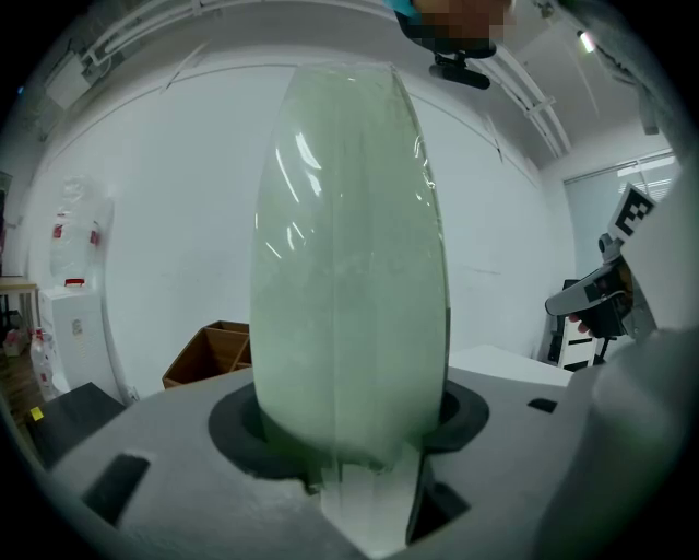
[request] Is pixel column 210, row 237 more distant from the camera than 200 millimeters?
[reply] yes
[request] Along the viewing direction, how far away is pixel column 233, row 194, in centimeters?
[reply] about 47.4 centimeters
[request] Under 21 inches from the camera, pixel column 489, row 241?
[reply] no
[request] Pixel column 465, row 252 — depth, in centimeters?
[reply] about 72.8 centimeters
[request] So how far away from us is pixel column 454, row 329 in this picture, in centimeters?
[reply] about 71.0 centimeters
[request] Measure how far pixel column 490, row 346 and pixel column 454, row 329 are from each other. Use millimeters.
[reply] about 211 millimeters
